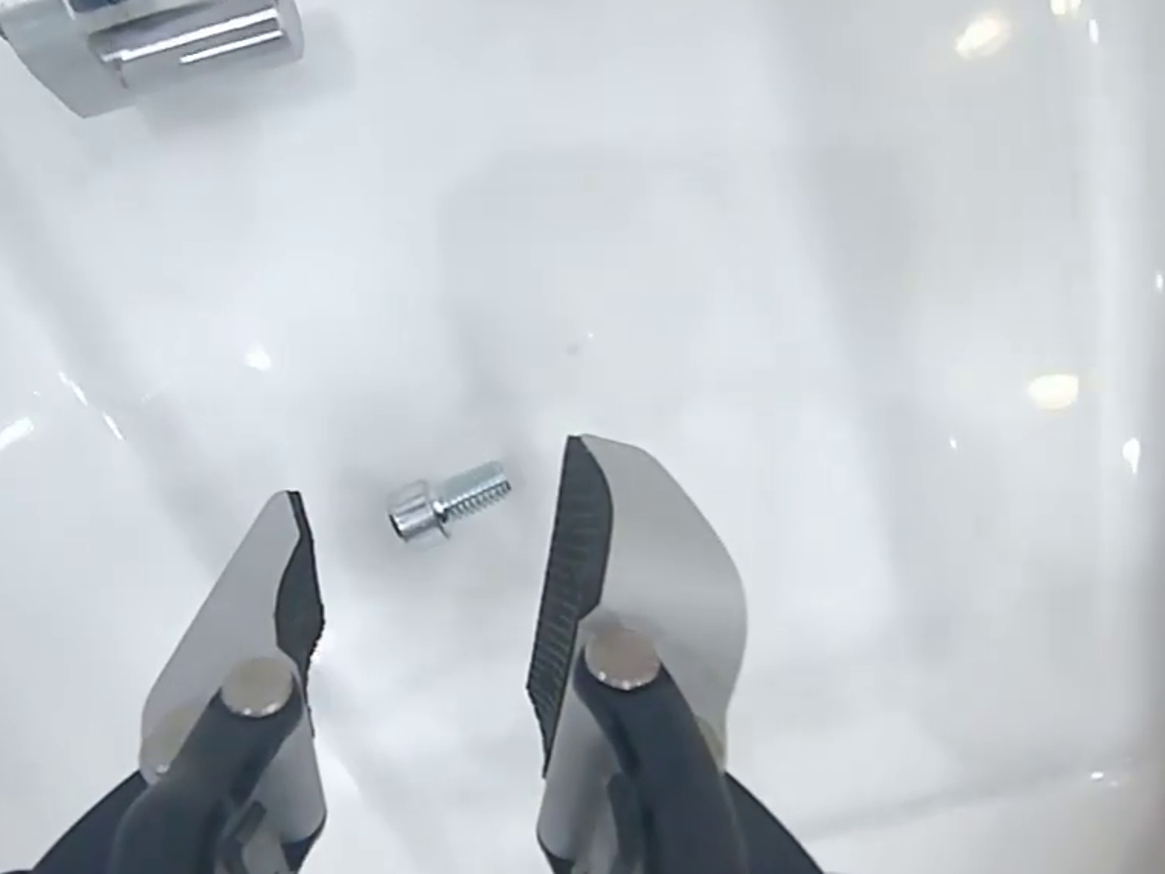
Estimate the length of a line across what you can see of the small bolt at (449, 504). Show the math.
Actual size ≈ 2.6 cm
Opposite edges: (390, 523), (510, 485)
Apparent size = √((510 − 390)² + (523 − 485)²) = 126 px
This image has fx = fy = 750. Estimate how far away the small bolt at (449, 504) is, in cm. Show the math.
Distance = focal length × actual size / apparent size = 750 × 2.6 / 126 = 15.5 cm
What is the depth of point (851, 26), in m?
0.11
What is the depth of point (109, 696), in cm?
18.8
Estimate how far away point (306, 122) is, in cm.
12.1
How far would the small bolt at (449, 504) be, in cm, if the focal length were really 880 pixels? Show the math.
Distance = focal length × actual size / apparent size = 880 × 2.6 / 126 = 18.2 cm
